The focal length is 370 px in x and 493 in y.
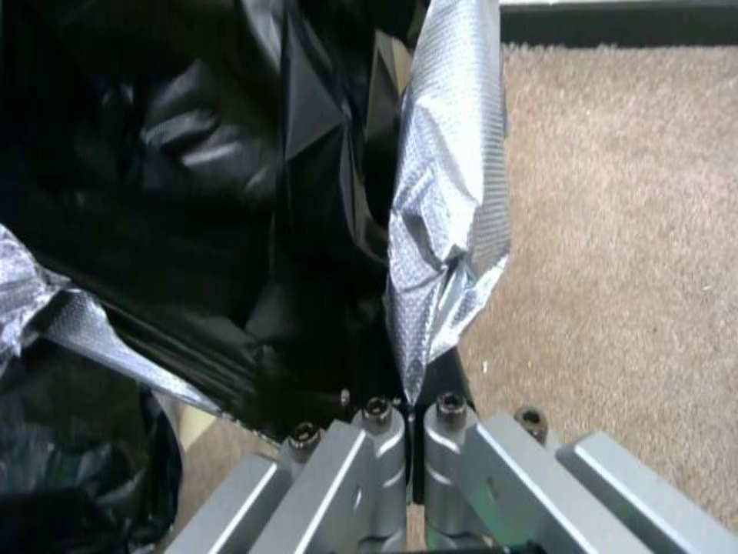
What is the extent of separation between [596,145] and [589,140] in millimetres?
11

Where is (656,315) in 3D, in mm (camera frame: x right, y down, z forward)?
(321, 30, 413)

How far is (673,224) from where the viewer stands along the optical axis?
1.460 ft

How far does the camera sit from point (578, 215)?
464mm

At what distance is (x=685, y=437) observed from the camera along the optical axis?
14.69 inches

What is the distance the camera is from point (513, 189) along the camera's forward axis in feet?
1.589

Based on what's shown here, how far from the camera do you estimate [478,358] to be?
0.419 meters

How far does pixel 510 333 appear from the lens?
1.402 feet

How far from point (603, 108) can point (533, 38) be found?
136 mm

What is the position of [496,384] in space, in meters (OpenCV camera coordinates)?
(0.140, 0.086, 0.408)

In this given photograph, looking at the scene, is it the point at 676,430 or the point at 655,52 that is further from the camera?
the point at 655,52

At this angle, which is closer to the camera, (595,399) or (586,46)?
(595,399)

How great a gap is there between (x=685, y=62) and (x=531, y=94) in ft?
0.711

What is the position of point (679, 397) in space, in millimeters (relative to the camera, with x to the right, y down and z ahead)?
(323, 92, 384)

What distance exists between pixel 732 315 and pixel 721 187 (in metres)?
0.130

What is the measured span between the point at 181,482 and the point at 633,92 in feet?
2.252

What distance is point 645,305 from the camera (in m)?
0.418

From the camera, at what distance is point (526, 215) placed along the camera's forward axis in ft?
1.551

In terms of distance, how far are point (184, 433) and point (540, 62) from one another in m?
0.614

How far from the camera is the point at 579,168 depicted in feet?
1.595
